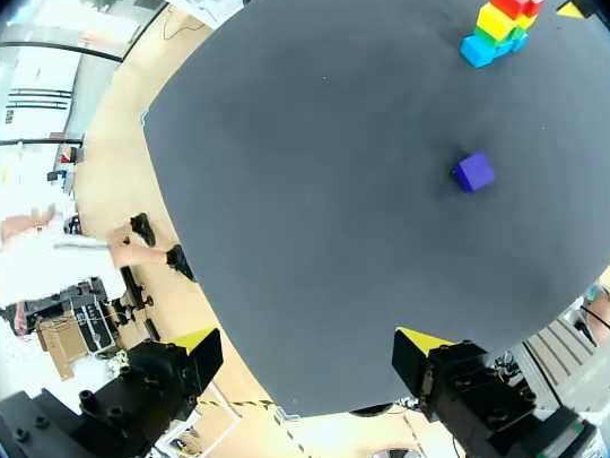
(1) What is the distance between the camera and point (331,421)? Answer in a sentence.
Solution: The z-distance from the camera to point (331,421) is 117.4 cm.
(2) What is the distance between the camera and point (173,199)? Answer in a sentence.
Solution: The z-distance from the camera to point (173,199) is 36.5 cm.
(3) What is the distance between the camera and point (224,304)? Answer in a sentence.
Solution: The z-distance from the camera to point (224,304) is 33.9 cm.
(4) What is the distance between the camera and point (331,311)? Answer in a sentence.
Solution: The z-distance from the camera to point (331,311) is 27.4 cm.
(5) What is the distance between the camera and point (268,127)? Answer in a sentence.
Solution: The z-distance from the camera to point (268,127) is 28.4 cm.
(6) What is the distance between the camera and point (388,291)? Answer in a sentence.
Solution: The z-distance from the camera to point (388,291) is 24.7 cm.
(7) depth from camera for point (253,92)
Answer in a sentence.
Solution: Point (253,92) has a depth from the camera of 28.8 cm.
